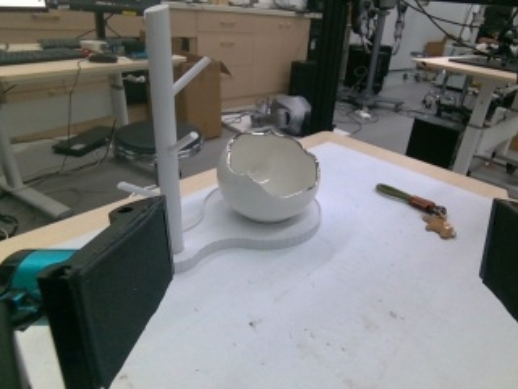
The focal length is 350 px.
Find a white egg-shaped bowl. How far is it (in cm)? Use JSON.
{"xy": [269, 169], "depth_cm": 50.7}
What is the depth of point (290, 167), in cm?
50.1
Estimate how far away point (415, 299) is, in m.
0.390
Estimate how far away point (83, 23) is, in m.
2.208
